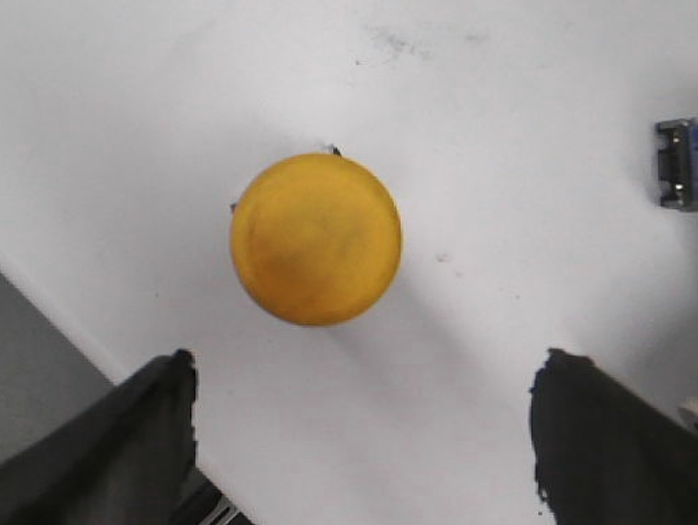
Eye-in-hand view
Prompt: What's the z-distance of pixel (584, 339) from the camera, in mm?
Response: 238 mm.

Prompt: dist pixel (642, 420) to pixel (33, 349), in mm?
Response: 992 mm.

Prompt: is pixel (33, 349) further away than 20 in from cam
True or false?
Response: True.

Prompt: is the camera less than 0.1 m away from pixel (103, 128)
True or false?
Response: False.

